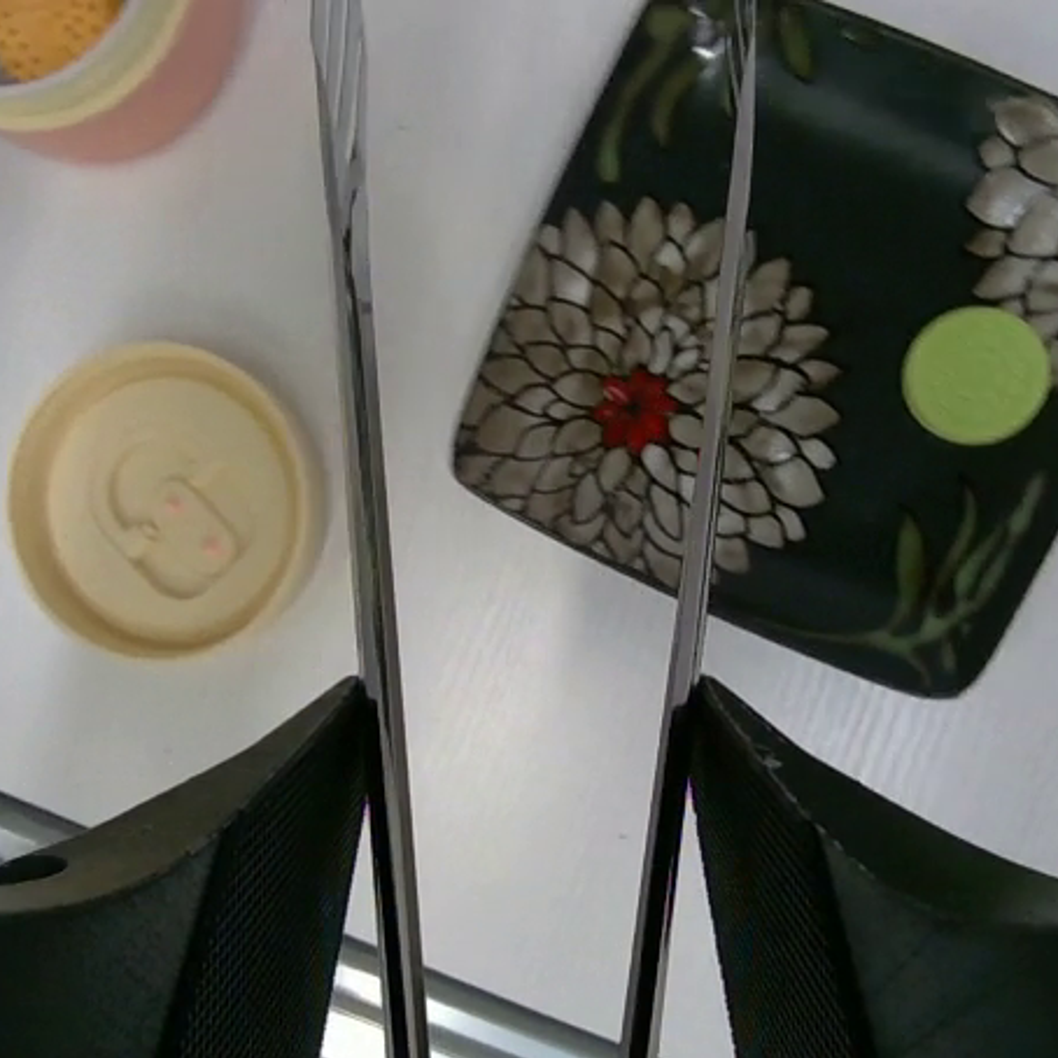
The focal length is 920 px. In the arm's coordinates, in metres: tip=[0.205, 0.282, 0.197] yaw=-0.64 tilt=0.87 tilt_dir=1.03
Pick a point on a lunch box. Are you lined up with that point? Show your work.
Lunch box: pixel (59, 59)
Going straight down, the gripper lands at: (586, 619)
Error right in the image ~ -0.174 m
Error up in the image ~ 0.185 m
Image right, in the arm's axes = (cos(yaw), sin(yaw)) = (cos(-0.64), sin(-0.64)) = (0.802, -0.597)
Image up, in the arm's axes = (-sin(yaw), cos(yaw)) = (0.597, 0.802)
Move = error right * image right + error up * image up = -0.174 * (0.802, -0.597) + 0.185 * (0.597, 0.802) = (-0.029, 0.252) m
Target = tip + move = (0.205, 0.282) + (-0.029, 0.252) = (0.176, 0.534) m
Length of the move = sqrt((-0.029)**2 + 0.252**2) = 0.254 m
Lined up (within 0.02 m)? 0.254 >= 0.02, so no
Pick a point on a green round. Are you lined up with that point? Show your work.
Green round: pixel (975, 374)
Going straight down, the gripper lands at: (586, 619)
Error right in the image ~ 0.127 m
Error up in the image ~ 0.084 m
Image right, in the arm's axes = (cos(yaw), sin(yaw)) = (cos(-0.64), sin(-0.64)) = (0.802, -0.597)
Image up, in the arm's axes = (-sin(yaw), cos(yaw)) = (0.597, 0.802)
Move = error right * image right + error up * image up = 0.127 * (0.802, -0.597) + 0.084 * (0.597, 0.802) = (0.152, -0.008) m
Target = tip + move = (0.205, 0.282) + (0.152, -0.008) = (0.357, 0.274) m
Length of the move = sqrt(0.152**2 + (-0.008)**2) = 0.152 m
Lined up (within 0.02 m)? 0.152 >= 0.02, so no
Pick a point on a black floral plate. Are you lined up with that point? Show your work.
Black floral plate: pixel (828, 374)
Going straight down, the gripper lands at: (586, 619)
Error right in the image ~ 0.082 m
Error up in the image ~ 0.086 m
Image right, in the arm's axes = (cos(yaw), sin(yaw)) = (cos(-0.64), sin(-0.64)) = (0.802, -0.597)
Image up, in the arm's axes = (-sin(yaw), cos(yaw)) = (0.597, 0.802)
Move = error right * image right + error up * image up = 0.082 * (0.802, -0.597) + 0.086 * (0.597, 0.802) = (0.117, 0.020) m
Target = tip + move = (0.205, 0.282) + (0.117, 0.020) = (0.322, 0.302) m
Length of the move = sqrt(0.117**2 + 0.020**2) = 0.119 m
Lined up (within 0.02 m)? 0.119 >= 0.02, so no
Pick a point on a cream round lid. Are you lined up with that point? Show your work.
Cream round lid: pixel (164, 497)
Going straight down, the gripper lands at: (586, 619)
Error right in the image ~ -0.158 m
Error up in the image ~ 0.043 m
Image right, in the arm's axes = (cos(yaw), sin(yaw)) = (cos(-0.64), sin(-0.64)) = (0.802, -0.597)
Image up, in the arm's axes = (-sin(yaw), cos(yaw)) = (0.597, 0.802)
Move = error right * image right + error up * image up = -0.158 * (0.802, -0.597) + 0.043 * (0.597, 0.802) = (-0.101, 0.129) m
Target = tip + move = (0.205, 0.282) + (-0.101, 0.129) = (0.104, 0.411) m
Length of the move = sqrt((-0.101)**2 + 0.129**2) = 0.164 m
Lined up (within 0.02 m)? 0.164 >= 0.02, so no
